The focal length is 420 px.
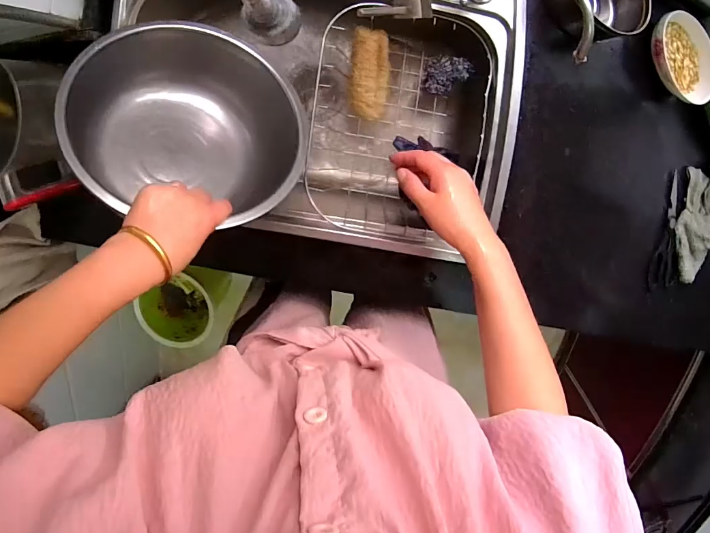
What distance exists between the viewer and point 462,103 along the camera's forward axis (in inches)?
24.84

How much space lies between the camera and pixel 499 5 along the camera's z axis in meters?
0.455

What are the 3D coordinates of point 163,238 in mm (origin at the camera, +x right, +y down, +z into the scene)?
(-166, -24, 339)

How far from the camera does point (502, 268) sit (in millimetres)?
399

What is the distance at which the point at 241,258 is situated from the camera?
746 mm

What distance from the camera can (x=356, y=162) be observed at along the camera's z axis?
0.705 metres

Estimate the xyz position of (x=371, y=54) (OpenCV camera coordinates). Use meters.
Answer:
(0.035, -0.293, 0.536)

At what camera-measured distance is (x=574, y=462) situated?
221mm

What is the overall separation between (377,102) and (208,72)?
0.806ft

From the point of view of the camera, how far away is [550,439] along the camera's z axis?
0.796 ft

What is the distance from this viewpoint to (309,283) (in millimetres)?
750

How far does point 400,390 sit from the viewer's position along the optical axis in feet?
0.961

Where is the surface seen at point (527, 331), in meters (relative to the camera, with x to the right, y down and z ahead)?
(0.169, 0.061, 0.379)
